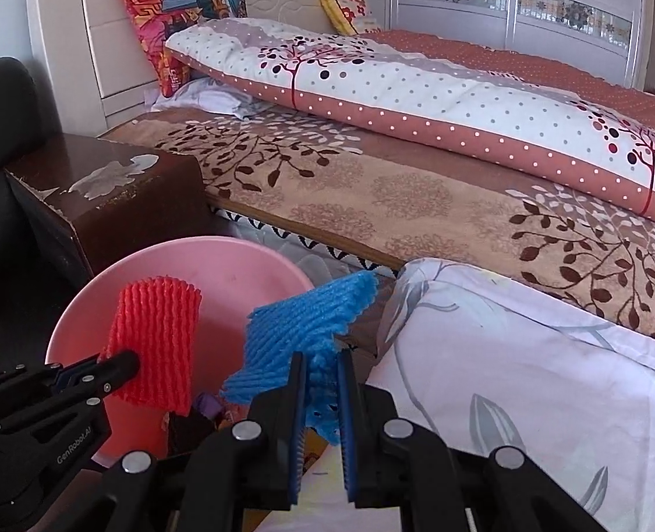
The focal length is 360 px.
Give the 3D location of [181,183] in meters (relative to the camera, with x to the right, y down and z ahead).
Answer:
(-0.173, -0.099, 0.394)

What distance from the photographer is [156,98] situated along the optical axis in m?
0.823

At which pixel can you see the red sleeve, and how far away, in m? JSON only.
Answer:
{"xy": [153, 343], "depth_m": 0.206}

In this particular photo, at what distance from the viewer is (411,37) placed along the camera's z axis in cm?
122.5

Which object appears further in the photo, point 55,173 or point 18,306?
point 18,306

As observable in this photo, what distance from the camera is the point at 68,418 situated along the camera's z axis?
11.1 centimetres

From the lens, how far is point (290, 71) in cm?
56.5

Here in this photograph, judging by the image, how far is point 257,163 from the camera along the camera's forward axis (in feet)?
1.634

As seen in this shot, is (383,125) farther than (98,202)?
Yes

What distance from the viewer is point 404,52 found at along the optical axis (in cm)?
106.8

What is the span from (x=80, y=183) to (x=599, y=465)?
59.9cm

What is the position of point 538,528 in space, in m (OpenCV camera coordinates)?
(0.040, 0.048, 0.044)

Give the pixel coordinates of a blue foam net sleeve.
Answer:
[301, 336]

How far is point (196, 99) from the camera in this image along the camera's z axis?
724 millimetres

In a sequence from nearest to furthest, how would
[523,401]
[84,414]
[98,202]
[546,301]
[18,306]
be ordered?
1. [84,414]
2. [523,401]
3. [546,301]
4. [98,202]
5. [18,306]

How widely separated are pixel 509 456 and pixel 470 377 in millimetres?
193

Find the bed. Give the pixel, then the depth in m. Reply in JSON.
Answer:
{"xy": [442, 167], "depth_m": 0.477}

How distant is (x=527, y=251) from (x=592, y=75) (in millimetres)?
2263

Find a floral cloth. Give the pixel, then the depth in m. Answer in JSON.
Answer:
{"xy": [558, 372], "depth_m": 0.236}

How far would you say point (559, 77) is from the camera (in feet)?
3.308

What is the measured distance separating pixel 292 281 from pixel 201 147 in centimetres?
39.7
